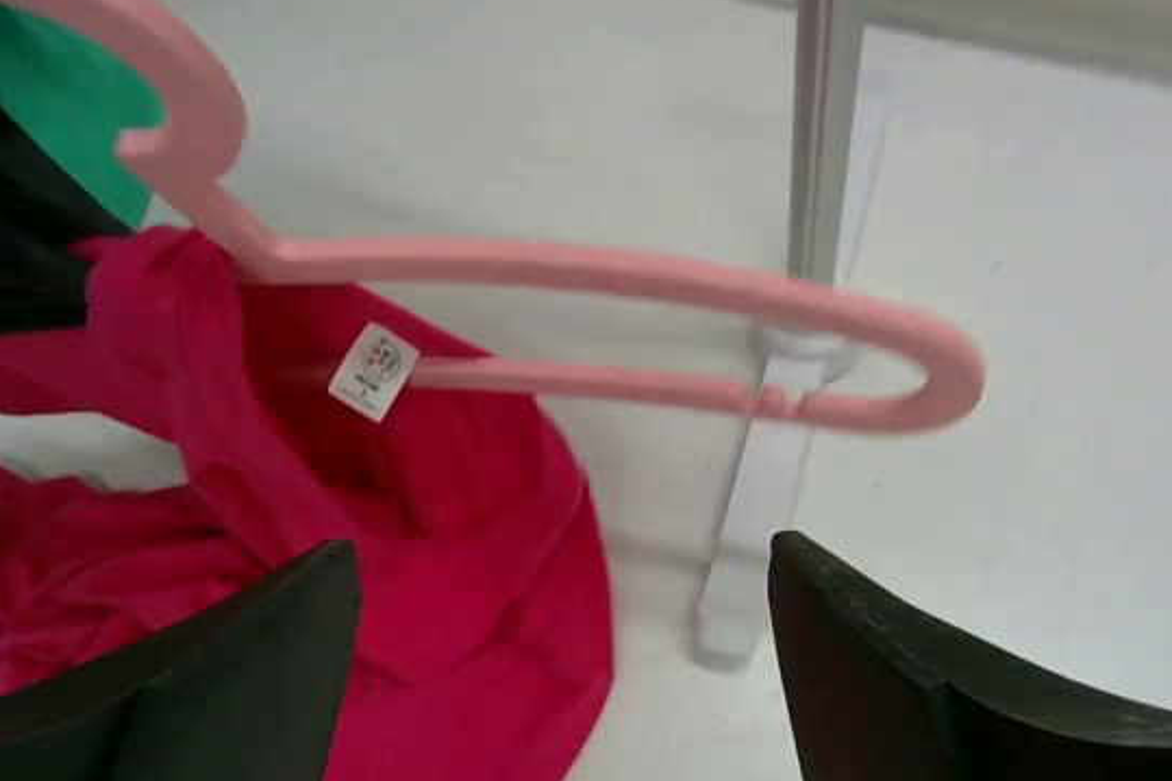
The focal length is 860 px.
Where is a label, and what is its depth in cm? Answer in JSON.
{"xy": [375, 370], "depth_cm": 31.4}
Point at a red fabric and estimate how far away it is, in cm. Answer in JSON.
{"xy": [462, 499], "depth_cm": 40.5}
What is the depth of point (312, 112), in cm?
61.2
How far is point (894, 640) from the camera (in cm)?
9.3
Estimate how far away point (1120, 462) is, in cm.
42.7
